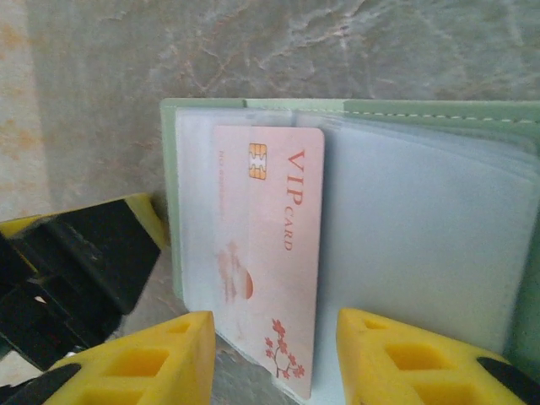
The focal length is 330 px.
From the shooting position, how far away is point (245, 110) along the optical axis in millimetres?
120

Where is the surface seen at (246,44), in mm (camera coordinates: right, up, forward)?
(-10, 56, 119)

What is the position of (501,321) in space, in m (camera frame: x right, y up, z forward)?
(0.048, -0.025, 0.068)

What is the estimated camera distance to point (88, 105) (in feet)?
0.926

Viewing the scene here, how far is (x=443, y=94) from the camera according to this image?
0.240 feet

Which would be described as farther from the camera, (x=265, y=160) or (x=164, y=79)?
(x=164, y=79)

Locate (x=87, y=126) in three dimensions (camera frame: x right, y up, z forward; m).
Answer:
(-0.168, 0.066, 0.295)

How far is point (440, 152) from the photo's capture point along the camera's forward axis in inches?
2.82

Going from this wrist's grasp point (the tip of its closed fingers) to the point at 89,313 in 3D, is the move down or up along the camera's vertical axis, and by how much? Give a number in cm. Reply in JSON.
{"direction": "down", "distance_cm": 1.8}

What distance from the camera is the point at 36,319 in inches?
5.93

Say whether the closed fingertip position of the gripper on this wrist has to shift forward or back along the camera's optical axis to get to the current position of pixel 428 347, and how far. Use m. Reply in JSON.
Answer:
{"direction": "back", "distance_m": 0.024}

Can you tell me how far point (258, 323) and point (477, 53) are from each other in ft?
0.353

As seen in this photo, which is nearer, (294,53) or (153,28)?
(294,53)

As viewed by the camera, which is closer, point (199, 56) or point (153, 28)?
point (199, 56)

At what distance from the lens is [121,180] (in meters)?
0.245

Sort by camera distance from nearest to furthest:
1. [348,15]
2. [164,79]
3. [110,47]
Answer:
[348,15]
[164,79]
[110,47]

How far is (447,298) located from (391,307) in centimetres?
1.5

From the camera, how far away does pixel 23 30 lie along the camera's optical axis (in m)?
0.458

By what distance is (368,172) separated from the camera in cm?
8.4

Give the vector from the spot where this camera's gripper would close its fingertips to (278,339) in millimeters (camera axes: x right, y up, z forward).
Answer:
(1, -15, 24)

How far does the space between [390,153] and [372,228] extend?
2.0cm

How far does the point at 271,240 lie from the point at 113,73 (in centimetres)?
18.6

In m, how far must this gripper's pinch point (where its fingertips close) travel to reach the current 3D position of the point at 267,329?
0.031

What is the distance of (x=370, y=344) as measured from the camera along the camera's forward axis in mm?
70

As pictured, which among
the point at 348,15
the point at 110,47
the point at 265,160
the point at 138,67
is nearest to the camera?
the point at 348,15

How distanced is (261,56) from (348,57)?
3.7 cm

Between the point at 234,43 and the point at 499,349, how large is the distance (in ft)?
0.404
